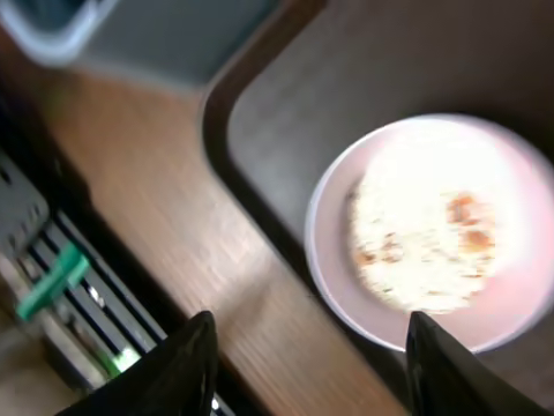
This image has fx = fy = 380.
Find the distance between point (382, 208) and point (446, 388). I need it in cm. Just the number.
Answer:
15.3
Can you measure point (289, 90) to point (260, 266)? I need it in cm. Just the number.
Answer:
11.6
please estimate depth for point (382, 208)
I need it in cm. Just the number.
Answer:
21.5
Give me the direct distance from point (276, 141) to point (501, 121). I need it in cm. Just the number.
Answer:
12.9
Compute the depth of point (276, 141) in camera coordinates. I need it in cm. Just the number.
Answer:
23.4
